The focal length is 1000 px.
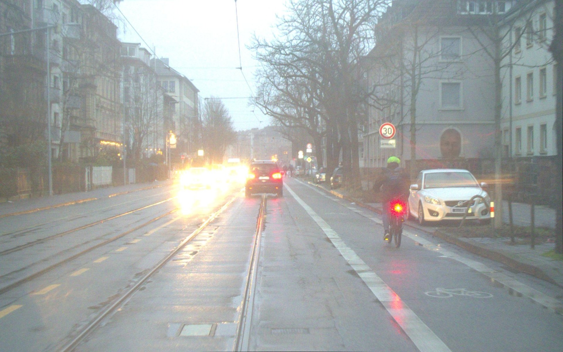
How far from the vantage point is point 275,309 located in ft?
36.8

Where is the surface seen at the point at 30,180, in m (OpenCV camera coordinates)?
(-11.41, 0.38, 45.99)

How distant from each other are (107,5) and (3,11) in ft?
22.7

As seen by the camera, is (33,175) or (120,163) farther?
(120,163)

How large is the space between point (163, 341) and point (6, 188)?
33.5 m

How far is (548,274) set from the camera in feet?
45.3

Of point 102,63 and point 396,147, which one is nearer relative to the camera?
point 396,147

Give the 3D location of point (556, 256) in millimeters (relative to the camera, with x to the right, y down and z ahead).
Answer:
(4614, 1390, 16762)

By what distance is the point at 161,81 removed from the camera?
6890 centimetres

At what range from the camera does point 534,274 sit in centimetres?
1396

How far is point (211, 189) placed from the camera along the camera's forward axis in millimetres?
67087

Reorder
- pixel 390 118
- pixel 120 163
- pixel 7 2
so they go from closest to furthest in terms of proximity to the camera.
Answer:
pixel 390 118 → pixel 7 2 → pixel 120 163

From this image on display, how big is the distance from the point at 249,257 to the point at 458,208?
8.79 m

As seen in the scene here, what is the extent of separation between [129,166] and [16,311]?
6714 centimetres

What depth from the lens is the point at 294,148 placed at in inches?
1468

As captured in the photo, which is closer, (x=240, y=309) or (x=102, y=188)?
(x=240, y=309)

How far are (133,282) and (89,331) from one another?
4.17m

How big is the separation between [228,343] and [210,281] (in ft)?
16.2

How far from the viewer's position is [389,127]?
37.0 m

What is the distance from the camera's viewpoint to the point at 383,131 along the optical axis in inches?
1458

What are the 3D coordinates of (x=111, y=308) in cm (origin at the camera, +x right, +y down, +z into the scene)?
(-191, 153, 1142)

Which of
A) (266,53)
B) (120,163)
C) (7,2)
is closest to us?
(266,53)

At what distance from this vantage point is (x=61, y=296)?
12.6m
